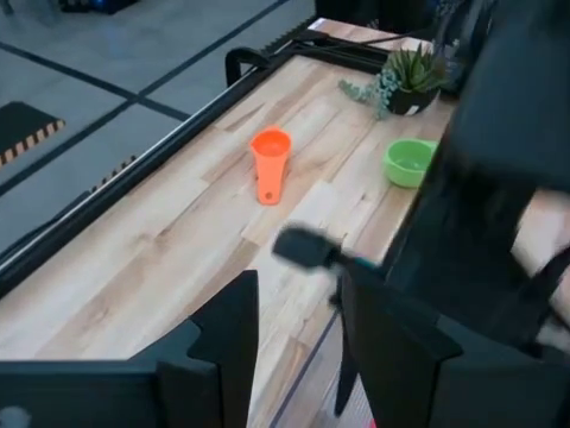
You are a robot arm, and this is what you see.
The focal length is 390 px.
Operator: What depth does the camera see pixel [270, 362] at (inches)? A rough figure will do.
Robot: Estimated at 16 inches.
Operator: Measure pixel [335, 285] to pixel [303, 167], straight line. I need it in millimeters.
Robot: 215 millimeters
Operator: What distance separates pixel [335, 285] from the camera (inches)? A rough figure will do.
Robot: Somewhere near 18 inches.
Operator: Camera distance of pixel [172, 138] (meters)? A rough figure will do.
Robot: Around 0.63 meters.
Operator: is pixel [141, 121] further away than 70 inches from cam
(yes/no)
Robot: yes
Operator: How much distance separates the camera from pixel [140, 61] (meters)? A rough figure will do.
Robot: Approximately 2.62 meters.
